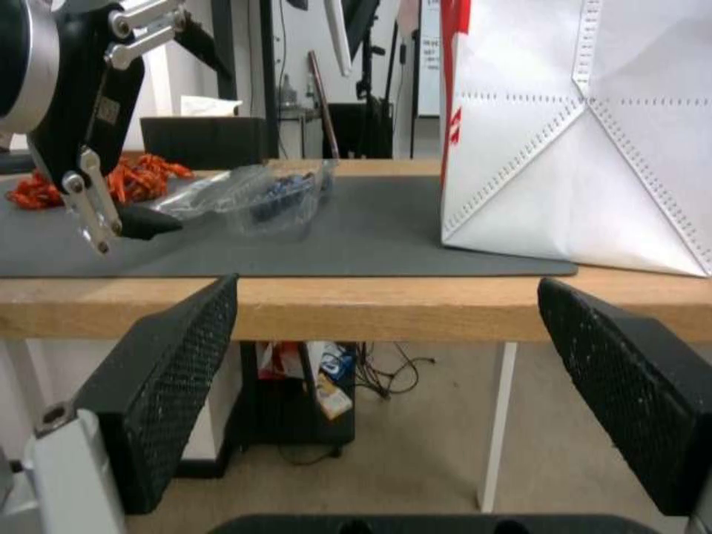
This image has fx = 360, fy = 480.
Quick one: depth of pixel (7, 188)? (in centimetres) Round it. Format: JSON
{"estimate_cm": 55}

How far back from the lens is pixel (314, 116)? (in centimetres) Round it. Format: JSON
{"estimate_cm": 234}

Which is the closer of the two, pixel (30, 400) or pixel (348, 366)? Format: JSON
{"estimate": "pixel (30, 400)"}

